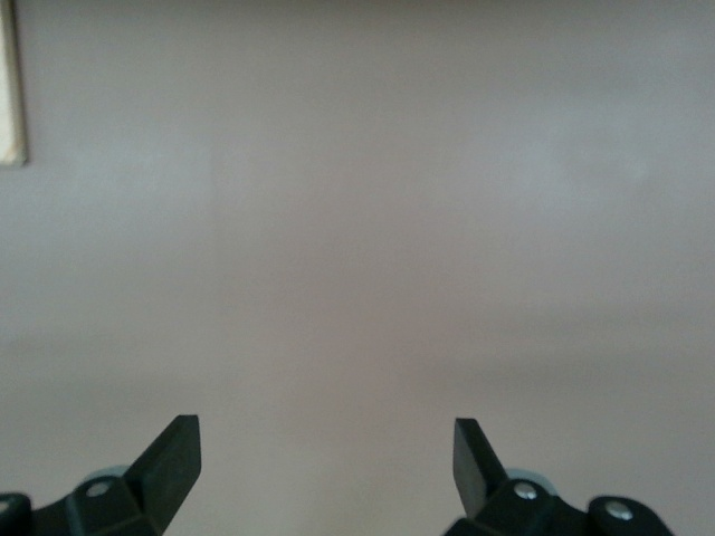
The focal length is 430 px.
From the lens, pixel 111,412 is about 0.59 meters away.
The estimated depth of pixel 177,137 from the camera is 0.55 meters.
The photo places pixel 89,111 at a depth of 0.54 meters.
